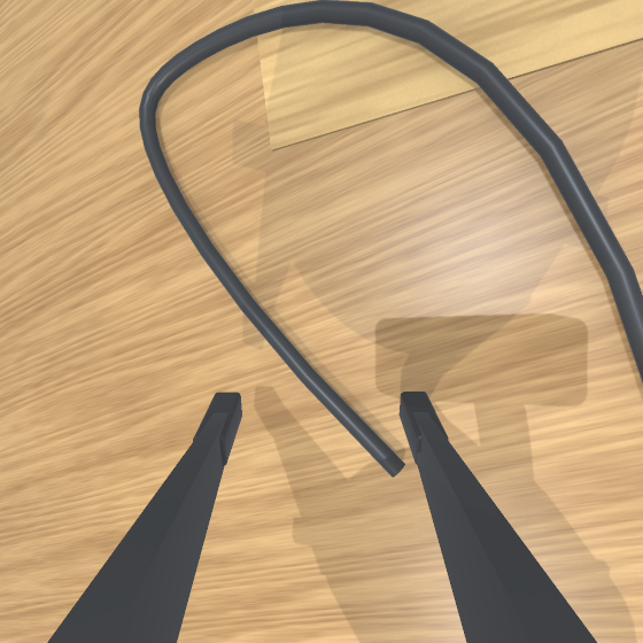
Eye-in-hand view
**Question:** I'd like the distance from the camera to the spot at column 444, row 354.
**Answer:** about 13.4 cm

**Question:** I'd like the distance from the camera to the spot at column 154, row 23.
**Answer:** about 16.9 cm

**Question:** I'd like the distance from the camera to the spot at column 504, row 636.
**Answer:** about 6.0 cm

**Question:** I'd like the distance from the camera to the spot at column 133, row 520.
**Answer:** about 18.5 cm

